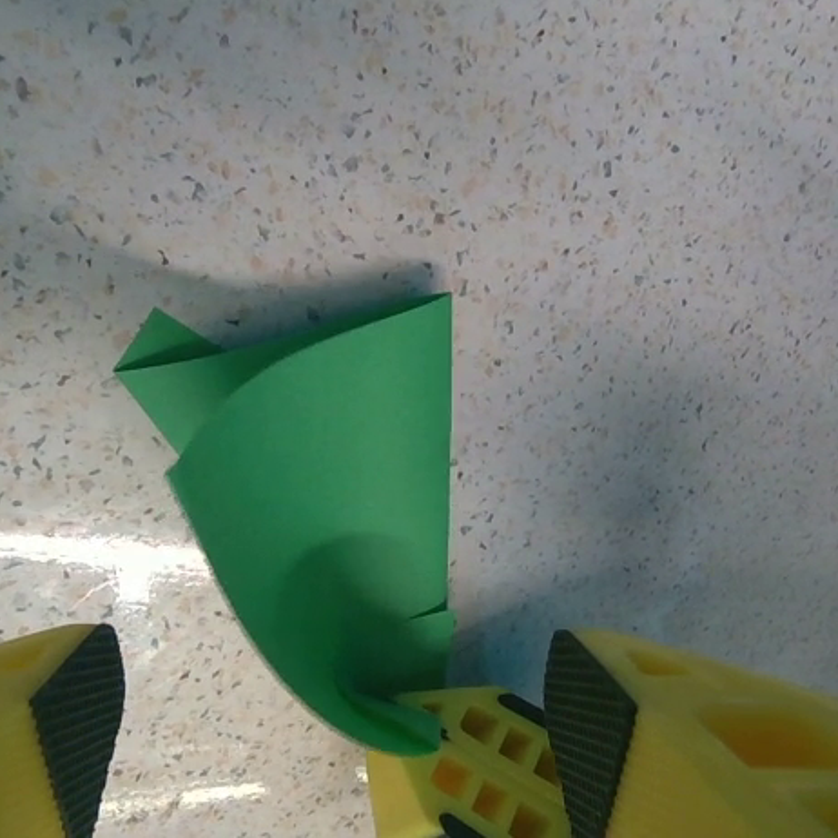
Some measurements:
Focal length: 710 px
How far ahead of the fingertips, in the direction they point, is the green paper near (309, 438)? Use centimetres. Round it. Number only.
8
